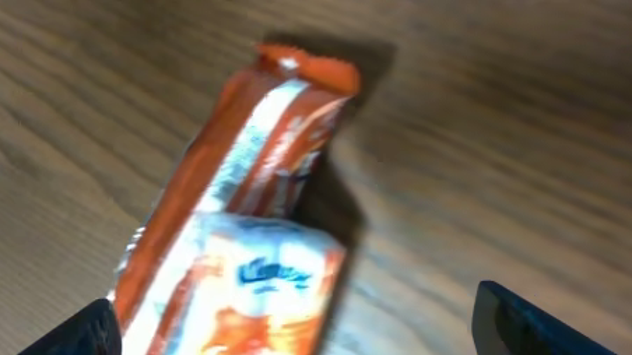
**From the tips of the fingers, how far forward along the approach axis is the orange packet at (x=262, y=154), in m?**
Roughly 0.08 m ahead of the tips.

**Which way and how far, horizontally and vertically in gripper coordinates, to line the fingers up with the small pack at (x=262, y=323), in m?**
Shift 0.01 m left and 0.03 m down.

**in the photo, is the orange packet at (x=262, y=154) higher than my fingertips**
Yes.

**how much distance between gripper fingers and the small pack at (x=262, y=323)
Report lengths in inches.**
2 in in a straight line.

